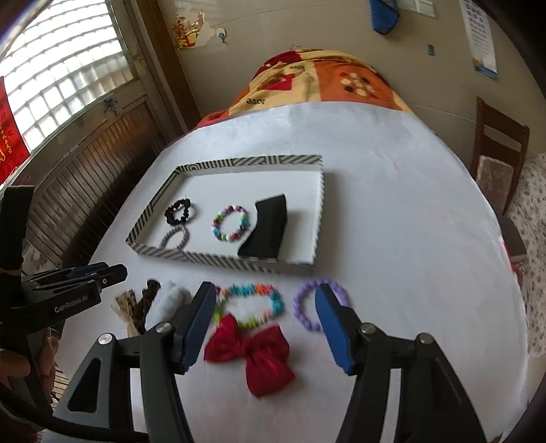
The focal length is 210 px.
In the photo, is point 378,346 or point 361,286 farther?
point 361,286

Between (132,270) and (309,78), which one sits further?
(309,78)

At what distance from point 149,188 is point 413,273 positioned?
0.59 metres

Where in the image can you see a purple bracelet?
(298, 307)

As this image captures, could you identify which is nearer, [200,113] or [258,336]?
[258,336]

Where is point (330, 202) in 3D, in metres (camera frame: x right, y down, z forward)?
(0.108, -0.049, 0.325)

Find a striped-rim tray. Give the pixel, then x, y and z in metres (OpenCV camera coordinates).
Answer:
(225,257), at (-0.047, 0.031, 0.257)

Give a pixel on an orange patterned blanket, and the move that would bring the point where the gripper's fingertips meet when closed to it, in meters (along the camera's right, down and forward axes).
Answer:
[324,85], offset (0.176, -0.464, 0.349)

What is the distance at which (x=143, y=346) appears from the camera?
0.06 metres

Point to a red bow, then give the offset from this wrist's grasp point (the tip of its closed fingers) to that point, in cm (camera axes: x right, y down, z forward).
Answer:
(253, 351), offset (-1.2, 8.7, 6.3)

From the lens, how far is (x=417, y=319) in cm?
18.4

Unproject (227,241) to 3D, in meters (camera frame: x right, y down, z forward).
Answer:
(-0.056, 0.013, 0.318)

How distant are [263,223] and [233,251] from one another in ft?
0.20

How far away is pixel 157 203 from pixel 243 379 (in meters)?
0.37

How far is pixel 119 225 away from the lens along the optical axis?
42.2 cm

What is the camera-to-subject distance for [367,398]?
1.64 inches

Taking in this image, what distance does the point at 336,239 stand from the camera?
280mm

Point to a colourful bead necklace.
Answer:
[253,303]

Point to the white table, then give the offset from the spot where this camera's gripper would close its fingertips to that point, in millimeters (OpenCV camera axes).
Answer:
(392,211), offset (205, -70, 158)

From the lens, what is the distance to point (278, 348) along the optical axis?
0.608ft

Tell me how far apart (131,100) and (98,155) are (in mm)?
237

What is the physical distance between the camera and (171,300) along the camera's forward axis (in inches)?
8.94

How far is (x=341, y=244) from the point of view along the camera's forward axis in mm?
274
